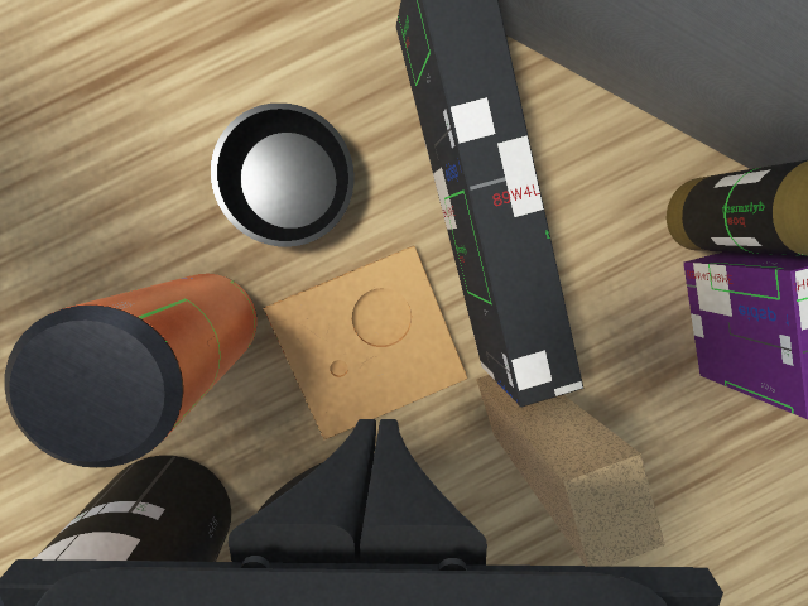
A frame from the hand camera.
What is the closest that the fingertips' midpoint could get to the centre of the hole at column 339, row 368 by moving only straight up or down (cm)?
about 2.7 cm
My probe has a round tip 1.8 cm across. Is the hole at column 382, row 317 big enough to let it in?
yes
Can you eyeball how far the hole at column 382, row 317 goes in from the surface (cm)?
about 0.5 cm
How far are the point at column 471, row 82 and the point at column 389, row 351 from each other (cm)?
about 14.9 cm
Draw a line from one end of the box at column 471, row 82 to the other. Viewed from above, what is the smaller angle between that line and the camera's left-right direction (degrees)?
about 75°
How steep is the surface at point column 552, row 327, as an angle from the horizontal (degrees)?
about 0°
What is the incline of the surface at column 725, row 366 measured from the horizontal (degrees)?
about 90°
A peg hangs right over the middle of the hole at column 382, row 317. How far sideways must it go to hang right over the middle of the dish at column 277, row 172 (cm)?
about 9.2 cm
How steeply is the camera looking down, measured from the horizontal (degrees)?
about 80°
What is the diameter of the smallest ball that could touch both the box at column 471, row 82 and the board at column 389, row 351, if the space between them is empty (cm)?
about 1.1 cm
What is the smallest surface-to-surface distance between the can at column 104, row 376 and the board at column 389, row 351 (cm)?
about 0.5 cm
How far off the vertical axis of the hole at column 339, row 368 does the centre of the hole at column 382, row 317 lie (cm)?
about 3.9 cm
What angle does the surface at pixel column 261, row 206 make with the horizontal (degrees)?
about 0°
